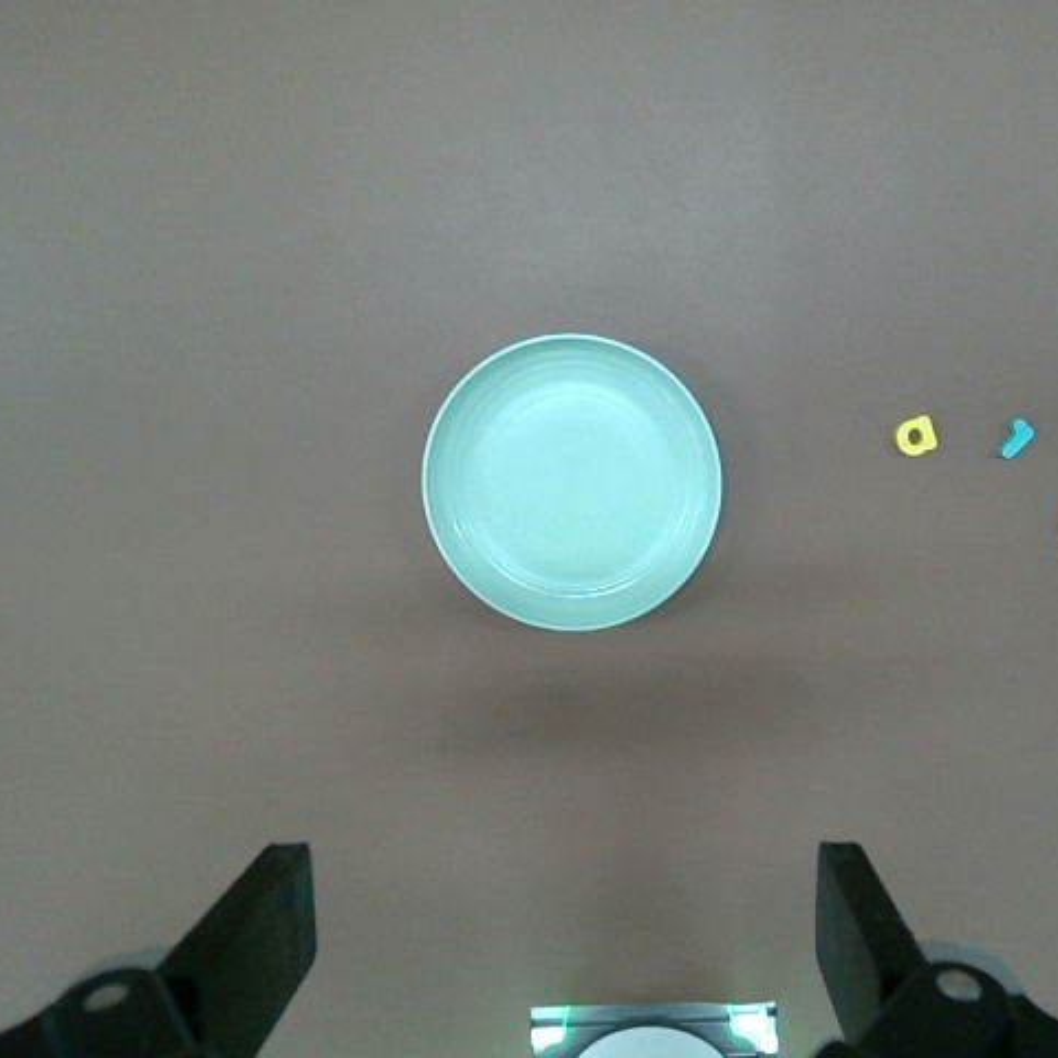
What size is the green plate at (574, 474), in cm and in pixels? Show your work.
Actual size ≈ 19.6 cm
Edge pixels: (424, 482), (719, 482)
Apparent size = 719 - 424 = 295 px
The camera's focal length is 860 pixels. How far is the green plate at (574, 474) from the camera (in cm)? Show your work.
Distance from the camera = focal length × actual size / apparent size = 860 × 19.6 / 295 = 57.1 cm
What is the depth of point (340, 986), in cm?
67.2
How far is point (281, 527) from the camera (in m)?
0.599
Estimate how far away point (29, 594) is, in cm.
61.0
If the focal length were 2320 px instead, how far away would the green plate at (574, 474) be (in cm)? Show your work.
Distance from the camera = focal length × actual size / apparent size = 2320 × 19.6 / 295 = 154.1 cm
